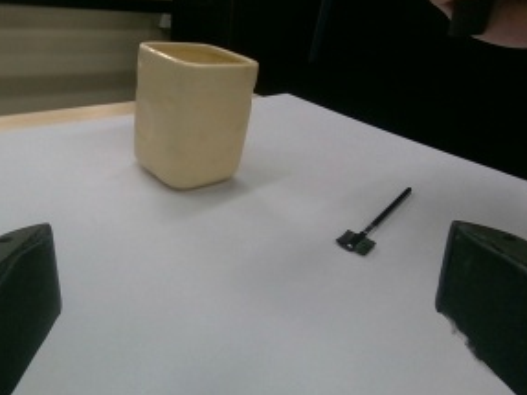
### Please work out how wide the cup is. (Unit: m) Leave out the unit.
0.100

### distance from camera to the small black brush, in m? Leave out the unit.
0.347

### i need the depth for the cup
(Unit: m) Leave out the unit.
0.311

